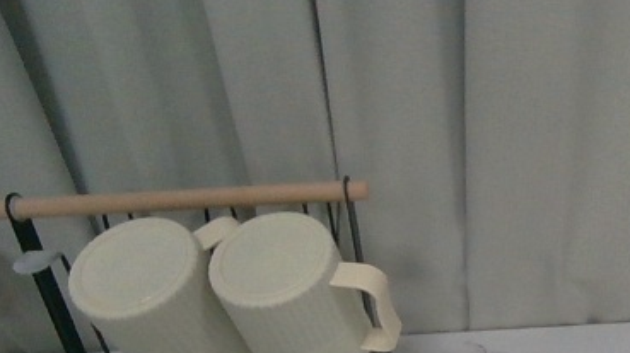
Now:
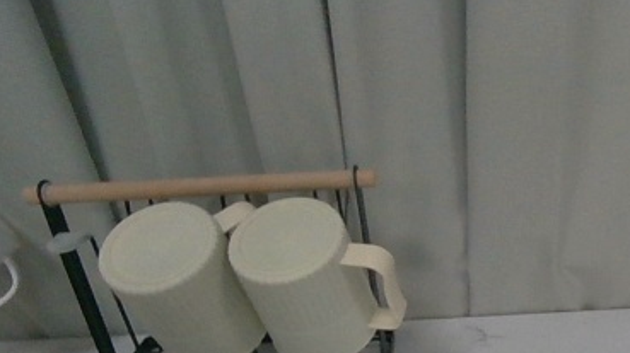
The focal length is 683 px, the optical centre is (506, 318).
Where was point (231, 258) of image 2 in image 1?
[212, 279]
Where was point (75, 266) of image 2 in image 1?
[49, 285]
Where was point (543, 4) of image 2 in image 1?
[547, 3]
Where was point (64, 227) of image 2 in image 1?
[35, 244]
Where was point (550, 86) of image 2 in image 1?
[554, 90]
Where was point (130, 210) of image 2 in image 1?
[107, 225]
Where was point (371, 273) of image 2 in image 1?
[363, 293]
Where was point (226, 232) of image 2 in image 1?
[207, 251]
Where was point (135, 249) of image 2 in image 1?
[108, 270]
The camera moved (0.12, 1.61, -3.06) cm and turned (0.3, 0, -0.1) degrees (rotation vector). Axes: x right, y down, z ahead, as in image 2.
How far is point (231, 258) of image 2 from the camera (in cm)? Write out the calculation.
Same point in image 1: (212, 279)
Lens distortion: small
Corrected for the turn = (212, 279) rotated by (-0.3, 0, 0.1) degrees = (212, 282)
Disparity in y = 282 − 258 = 24 px
Pixels from centre = 282 − 318 = -36 px
Depth = (focal length × move down − pixels from centre × move ahead) ÷ disparity = (683 × 1.61 − (-36) × (-3.06)) ÷ 24 = (1099.63 − 110.16) ÷ 24 = 989.47 ÷ 24 = 41.2 cm
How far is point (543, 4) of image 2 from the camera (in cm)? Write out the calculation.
Same point in image 1: (547, 3)
Lens distortion: small
Corrected for the turn = (547, 3) rotated by (-0.3, 0, 0.1) degrees = (547, 7)
Disparity in x = 547 − 543 = 4 px, too small to triangulate
Depth by eye ≈ 46.8 cm
